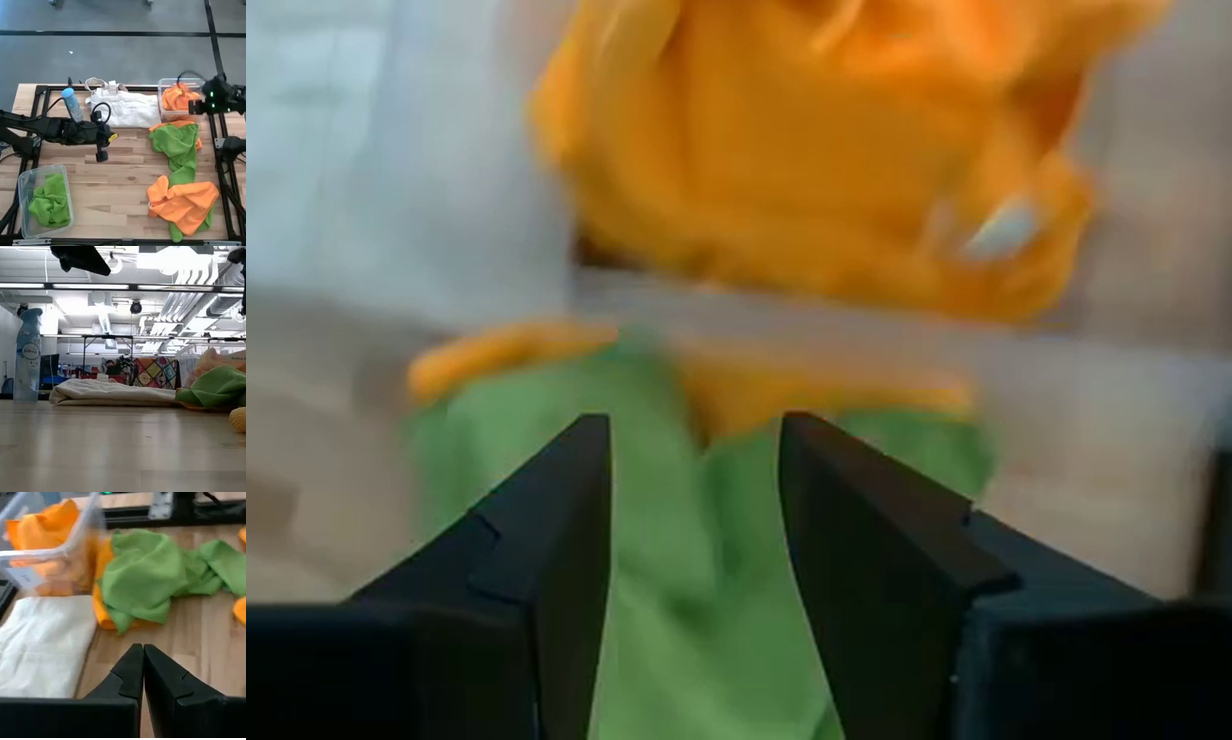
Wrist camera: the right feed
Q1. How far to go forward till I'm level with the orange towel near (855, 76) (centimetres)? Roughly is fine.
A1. 12 centimetres

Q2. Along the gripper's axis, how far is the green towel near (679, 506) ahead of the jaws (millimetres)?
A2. 139 millimetres

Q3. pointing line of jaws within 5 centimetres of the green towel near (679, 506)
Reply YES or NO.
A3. NO

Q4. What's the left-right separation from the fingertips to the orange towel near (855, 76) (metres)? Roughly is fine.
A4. 0.05 metres to the right

